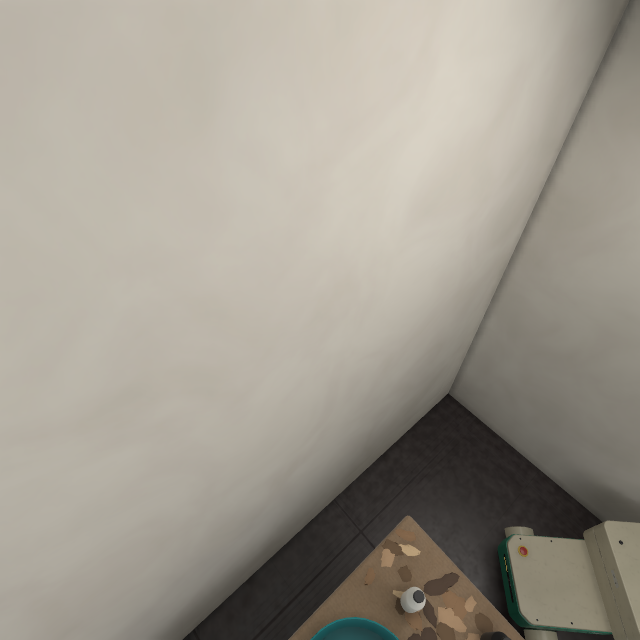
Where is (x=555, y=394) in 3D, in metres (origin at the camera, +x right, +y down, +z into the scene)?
(1.145, 0.362, 1.963)

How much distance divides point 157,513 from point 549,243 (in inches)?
63.85

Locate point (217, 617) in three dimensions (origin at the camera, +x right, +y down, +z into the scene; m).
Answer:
(-0.497, 1.442, 1.957)

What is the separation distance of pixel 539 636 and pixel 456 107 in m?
2.18

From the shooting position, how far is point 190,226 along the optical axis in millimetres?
571

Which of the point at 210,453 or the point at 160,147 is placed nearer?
the point at 160,147

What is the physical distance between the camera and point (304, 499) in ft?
6.12

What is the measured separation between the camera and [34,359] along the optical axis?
53.3cm

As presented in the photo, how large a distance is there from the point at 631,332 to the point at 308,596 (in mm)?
1868

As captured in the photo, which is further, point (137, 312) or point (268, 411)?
point (268, 411)

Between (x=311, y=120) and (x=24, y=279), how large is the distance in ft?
1.42

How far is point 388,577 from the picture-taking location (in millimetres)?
1418

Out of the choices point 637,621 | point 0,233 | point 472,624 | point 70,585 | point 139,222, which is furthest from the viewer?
point 637,621

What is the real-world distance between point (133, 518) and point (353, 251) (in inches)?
31.55

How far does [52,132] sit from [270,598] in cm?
223.9

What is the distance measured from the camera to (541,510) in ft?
7.30

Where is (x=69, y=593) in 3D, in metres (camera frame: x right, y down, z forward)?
(-0.592, 0.647, 0.955)

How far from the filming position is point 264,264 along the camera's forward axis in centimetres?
72.1

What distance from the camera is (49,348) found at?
0.54 meters

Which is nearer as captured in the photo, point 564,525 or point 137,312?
point 137,312

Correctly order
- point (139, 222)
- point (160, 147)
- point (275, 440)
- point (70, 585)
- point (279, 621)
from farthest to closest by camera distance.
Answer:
1. point (279, 621)
2. point (275, 440)
3. point (70, 585)
4. point (139, 222)
5. point (160, 147)

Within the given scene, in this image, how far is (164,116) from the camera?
1.508 feet

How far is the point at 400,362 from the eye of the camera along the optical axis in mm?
1595
